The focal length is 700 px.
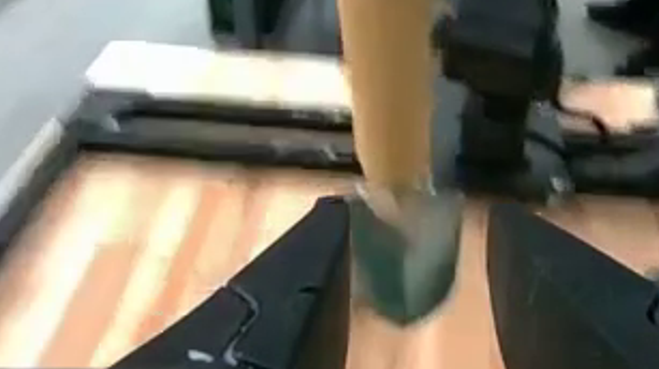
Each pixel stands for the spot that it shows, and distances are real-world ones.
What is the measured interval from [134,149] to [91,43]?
206.0 cm

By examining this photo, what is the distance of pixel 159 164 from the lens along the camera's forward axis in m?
0.62

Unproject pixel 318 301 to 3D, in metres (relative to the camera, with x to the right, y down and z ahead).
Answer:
(-0.001, 0.012, 0.075)

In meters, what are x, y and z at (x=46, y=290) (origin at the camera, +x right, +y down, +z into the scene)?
(-0.203, 0.075, 0.513)

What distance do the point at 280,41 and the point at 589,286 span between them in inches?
84.93

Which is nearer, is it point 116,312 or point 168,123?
point 116,312

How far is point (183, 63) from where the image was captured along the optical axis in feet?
2.44

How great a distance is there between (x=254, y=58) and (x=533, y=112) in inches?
12.07

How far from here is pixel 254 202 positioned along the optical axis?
1.917 ft

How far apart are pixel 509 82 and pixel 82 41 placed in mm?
2312

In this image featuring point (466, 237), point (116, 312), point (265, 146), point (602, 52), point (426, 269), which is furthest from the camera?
point (602, 52)

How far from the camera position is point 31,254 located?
541 millimetres

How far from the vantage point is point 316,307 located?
0.246ft

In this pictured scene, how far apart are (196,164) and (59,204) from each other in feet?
0.38

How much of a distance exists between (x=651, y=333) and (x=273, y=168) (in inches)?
22.03

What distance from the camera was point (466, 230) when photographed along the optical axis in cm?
55.8

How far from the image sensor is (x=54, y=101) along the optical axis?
2220 mm

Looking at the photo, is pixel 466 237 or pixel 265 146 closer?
pixel 466 237

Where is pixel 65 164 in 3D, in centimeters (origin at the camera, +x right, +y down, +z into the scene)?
(-23.0, -1.9, 61.6)

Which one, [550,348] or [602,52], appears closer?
[550,348]

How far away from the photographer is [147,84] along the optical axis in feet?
2.30

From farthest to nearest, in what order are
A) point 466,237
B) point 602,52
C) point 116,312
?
point 602,52 > point 466,237 > point 116,312

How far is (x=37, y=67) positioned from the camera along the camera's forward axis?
7.827 feet
